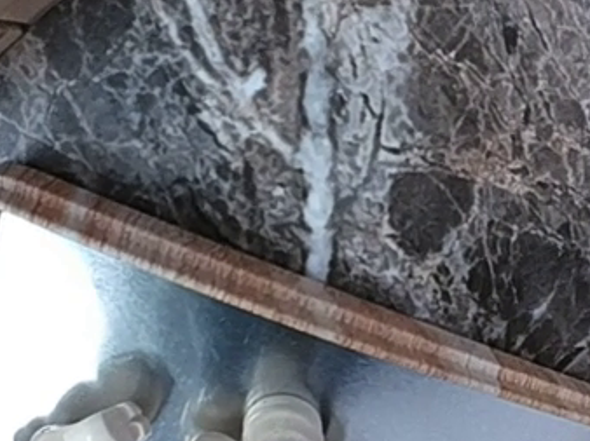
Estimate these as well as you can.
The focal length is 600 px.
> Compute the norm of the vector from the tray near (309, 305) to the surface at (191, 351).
0.028 m
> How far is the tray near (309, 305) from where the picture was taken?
0.101 m
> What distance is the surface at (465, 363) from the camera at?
0.106 m
